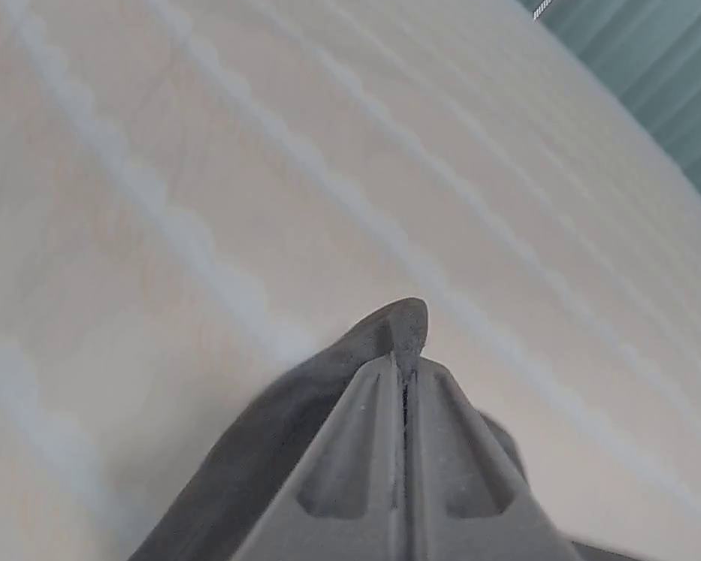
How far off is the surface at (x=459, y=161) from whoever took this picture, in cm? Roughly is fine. 26
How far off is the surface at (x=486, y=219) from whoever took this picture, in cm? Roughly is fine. 25
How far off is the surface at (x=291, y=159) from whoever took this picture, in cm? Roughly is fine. 19
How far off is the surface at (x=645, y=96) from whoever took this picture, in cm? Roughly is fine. 99
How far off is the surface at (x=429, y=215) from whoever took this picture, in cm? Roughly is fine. 22
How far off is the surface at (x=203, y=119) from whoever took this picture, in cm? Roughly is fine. 18
